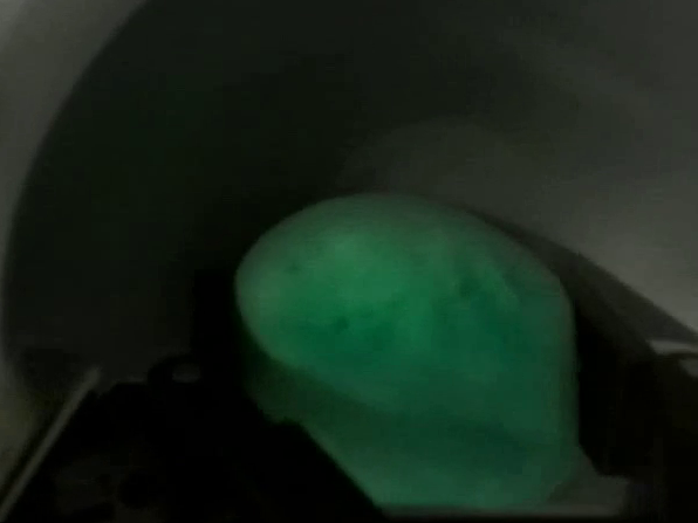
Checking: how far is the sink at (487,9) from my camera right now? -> roughly 4.8 inches
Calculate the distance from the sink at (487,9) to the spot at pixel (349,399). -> roughly 2.3 inches
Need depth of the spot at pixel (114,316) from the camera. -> roughly 5.4 inches
